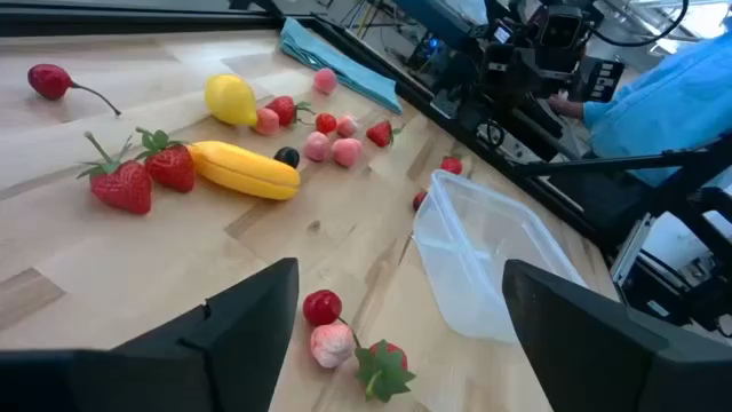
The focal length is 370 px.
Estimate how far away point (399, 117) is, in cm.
78.3
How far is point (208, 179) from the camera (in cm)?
34.8
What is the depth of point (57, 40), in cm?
38.7
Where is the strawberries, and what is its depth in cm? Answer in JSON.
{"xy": [142, 175], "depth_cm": 27.6}
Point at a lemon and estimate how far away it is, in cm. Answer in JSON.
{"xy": [230, 97], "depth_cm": 40.5}
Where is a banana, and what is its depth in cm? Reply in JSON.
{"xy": [244, 169], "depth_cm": 33.5}
